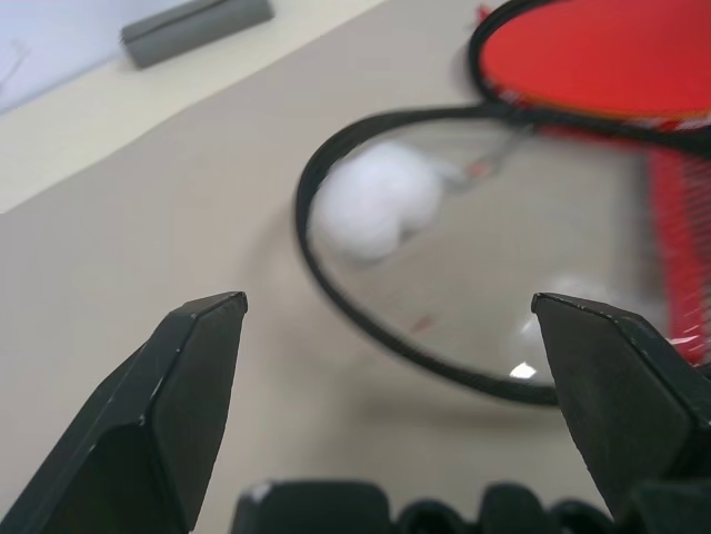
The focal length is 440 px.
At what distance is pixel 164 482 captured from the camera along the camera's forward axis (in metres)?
0.06

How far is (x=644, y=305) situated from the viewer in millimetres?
167

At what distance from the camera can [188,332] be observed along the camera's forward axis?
0.233 ft

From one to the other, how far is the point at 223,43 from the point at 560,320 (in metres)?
0.49

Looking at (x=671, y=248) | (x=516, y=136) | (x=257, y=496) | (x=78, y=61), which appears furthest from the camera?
(x=78, y=61)

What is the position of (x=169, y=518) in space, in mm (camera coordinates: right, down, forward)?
(-27, 37, 64)

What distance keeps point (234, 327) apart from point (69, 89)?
54.2 centimetres

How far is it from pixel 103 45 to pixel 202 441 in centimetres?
57.9

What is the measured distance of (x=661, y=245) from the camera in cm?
18.1

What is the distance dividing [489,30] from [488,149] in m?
0.14

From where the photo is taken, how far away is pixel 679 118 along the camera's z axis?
21.8cm

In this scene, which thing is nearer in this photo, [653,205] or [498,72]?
[653,205]

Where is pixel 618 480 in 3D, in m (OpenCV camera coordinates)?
(0.042, 0.034, 0.070)

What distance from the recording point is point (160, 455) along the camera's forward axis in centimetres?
6.0

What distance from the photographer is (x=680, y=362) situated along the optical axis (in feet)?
0.21

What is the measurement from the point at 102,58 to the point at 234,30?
165 mm

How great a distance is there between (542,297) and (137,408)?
8.6 cm

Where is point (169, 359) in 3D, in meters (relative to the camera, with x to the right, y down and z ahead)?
(-0.028, 0.014, 0.065)

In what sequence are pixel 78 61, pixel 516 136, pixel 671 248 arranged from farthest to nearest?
1. pixel 78 61
2. pixel 516 136
3. pixel 671 248

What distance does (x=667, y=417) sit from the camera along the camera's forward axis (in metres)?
0.06

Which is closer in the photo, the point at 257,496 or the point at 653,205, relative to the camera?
the point at 257,496

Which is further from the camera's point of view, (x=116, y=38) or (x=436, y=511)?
(x=116, y=38)

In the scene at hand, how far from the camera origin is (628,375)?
6.8cm
